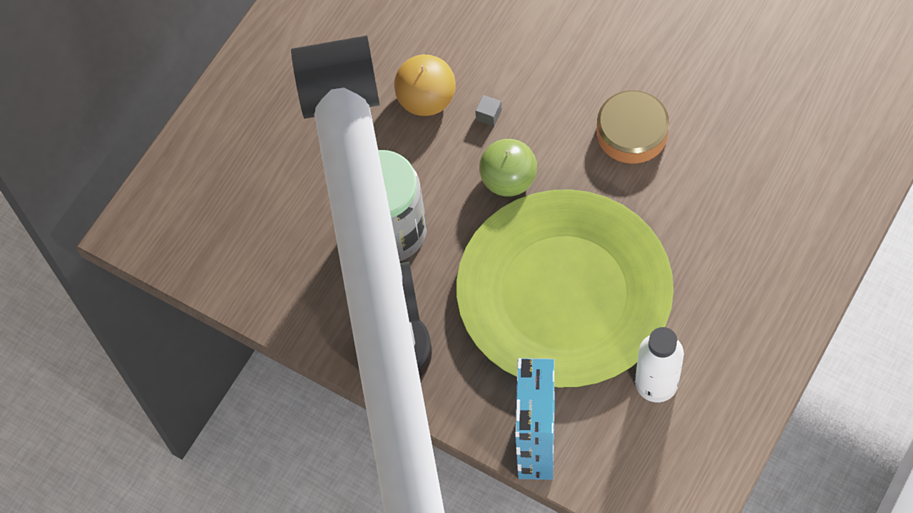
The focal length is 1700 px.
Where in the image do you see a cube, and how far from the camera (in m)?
(488, 110), 2.028 m

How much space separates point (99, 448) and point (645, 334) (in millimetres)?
1225

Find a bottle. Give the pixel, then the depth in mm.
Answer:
[659, 365], 1800 mm

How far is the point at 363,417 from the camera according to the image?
2800 mm

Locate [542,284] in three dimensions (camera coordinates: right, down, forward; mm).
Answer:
(99, 32, 1950)

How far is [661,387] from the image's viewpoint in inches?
72.58

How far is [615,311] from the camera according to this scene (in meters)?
1.93

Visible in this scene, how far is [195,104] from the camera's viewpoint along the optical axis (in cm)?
208.1

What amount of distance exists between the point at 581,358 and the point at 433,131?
34.5cm

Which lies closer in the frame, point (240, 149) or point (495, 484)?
point (240, 149)

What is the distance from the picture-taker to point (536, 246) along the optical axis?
6.467ft

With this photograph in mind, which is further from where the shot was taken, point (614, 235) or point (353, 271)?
point (614, 235)

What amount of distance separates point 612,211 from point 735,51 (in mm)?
274

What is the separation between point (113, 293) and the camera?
2.27 meters

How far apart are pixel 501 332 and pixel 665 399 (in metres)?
0.20

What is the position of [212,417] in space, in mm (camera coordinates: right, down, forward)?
(-404, 268, 2814)

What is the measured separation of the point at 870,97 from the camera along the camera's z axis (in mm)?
2034

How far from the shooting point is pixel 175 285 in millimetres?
1979

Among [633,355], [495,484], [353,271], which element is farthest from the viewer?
[495,484]
